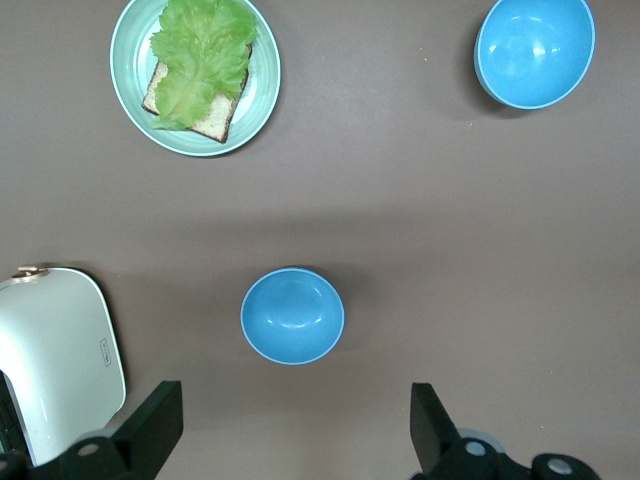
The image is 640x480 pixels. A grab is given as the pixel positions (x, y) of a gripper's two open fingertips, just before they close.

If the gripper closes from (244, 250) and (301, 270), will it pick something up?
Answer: No

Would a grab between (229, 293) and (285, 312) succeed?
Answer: Yes

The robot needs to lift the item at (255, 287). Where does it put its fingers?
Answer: [[306, 319], [313, 366]]

